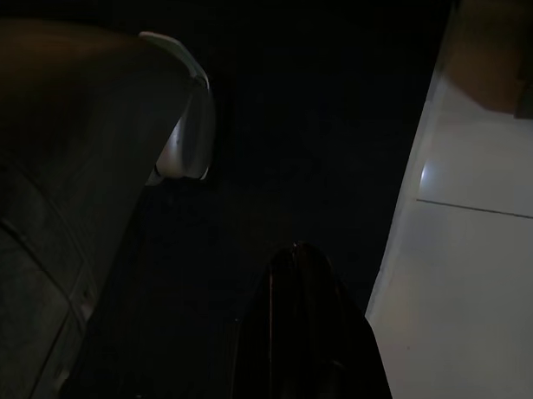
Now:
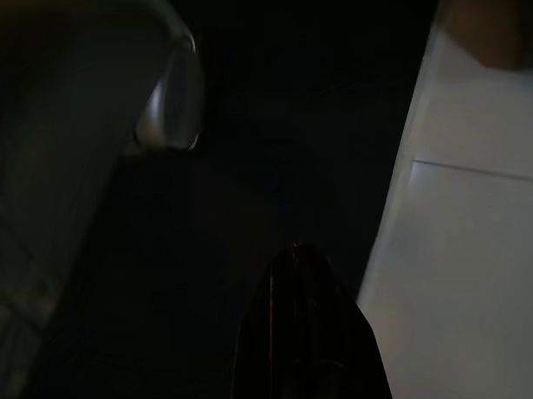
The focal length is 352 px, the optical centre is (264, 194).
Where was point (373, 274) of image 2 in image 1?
[372, 312]
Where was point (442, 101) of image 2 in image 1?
[443, 145]
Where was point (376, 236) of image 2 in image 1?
[376, 276]
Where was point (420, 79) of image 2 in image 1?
[421, 123]
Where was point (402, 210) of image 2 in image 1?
[402, 250]
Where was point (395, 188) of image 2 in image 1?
[395, 228]
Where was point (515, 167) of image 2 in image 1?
[518, 209]
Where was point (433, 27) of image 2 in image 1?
[435, 74]
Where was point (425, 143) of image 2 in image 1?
[425, 185]
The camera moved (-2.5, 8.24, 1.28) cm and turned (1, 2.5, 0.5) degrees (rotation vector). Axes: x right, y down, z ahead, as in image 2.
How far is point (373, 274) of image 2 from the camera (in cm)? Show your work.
In image 1: (372, 312)
Lens distortion: small
With the camera's turn undone = (372, 312) rotated by (-1, -2.5, -0.5) degrees = (357, 316)
Parallax in y = 316 - 274 = 42 px
Pixels from centre = 316 - 194 = 122 px
Depth = (focal length · move down - pixels from centre · move ahead) / parallax = (352 · 8.24 - 122 · 1.28) / 42 = (2900.48 - 156.16) / 42 = 2744.32 / 42 = 65.3 cm
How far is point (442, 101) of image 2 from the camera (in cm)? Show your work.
In image 1: (443, 145)
Lens distortion: small
With the camera's turn undone = (443, 145) rotated by (-1, -2.5, -0.5) degrees = (423, 151)
Parallax in y = 151 - 101 = 50 px
Pixels from centre = 151 - 194 = -43 px
Depth = (focal length · move down - pixels from centre · move ahead) / parallax = (352 · 8.24 - (-43) · 1.28) / 50 = (2900.48 - (-55.04)) / 50 = 2955.52 / 50 = 59.1 cm
